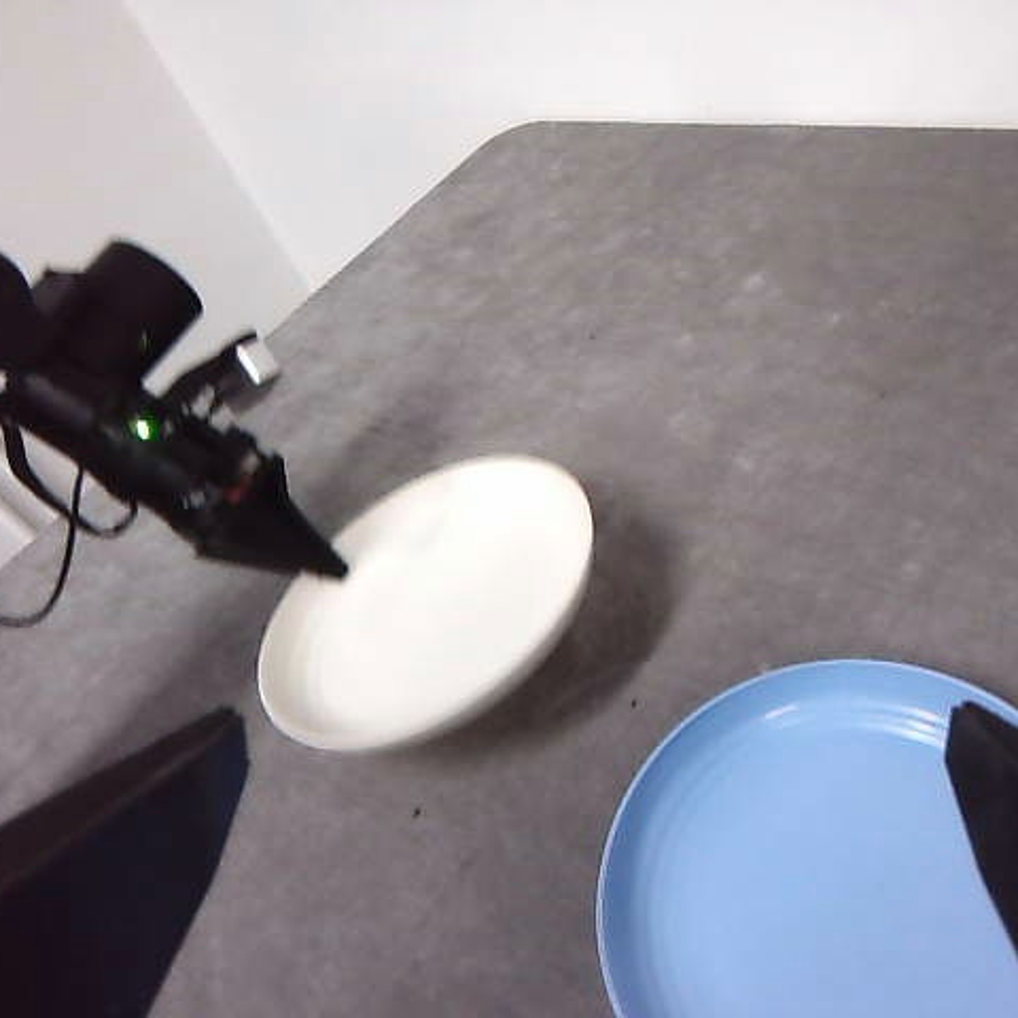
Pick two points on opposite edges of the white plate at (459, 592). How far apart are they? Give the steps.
Physical size ~ 19.6 cm
Opposite edges: (278, 727), (579, 486)
Apparent size = sqrt((579 - 278)**2 + (727 - 486)**2) = 386 px
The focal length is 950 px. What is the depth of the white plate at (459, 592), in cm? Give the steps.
Distance from the camera = focal length * physical size / apparent size = 950 * 19.6 / 386 = 48.2 cm
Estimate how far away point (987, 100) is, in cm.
71.7
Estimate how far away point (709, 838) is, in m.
0.41
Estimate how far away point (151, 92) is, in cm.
130.5
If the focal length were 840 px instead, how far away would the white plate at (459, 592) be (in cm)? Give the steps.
Distance from the camera = focal length * physical size / apparent size = 840 * 19.6 / 386 = 42.7 cm
